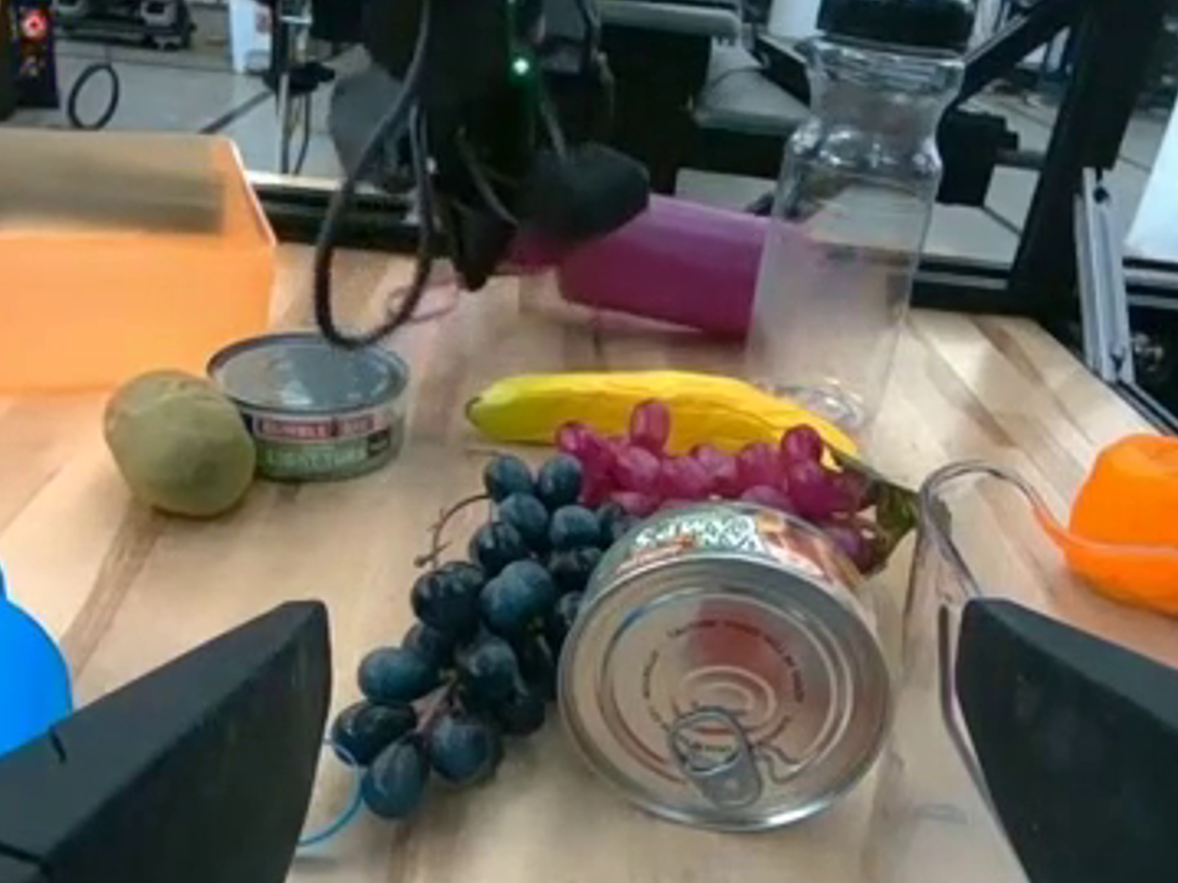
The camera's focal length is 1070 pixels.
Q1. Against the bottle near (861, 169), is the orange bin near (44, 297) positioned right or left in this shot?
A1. left

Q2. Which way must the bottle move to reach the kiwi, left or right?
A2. left

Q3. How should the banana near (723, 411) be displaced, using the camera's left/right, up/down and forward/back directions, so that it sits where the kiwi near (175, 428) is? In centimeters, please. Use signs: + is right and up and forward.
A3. (-21.3, -0.9, -7.7)

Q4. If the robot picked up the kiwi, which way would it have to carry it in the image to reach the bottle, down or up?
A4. up

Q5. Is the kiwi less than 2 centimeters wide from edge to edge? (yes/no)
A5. no

